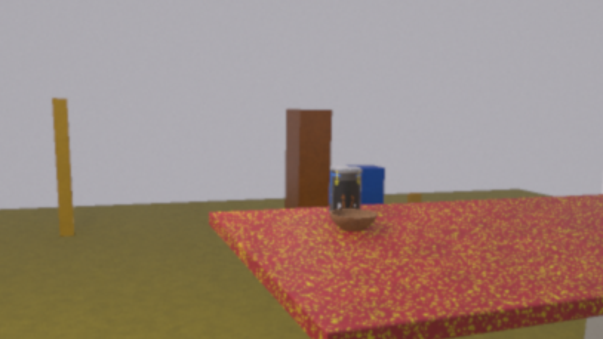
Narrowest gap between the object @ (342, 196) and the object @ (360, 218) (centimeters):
8
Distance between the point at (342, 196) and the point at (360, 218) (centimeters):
18
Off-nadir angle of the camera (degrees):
84
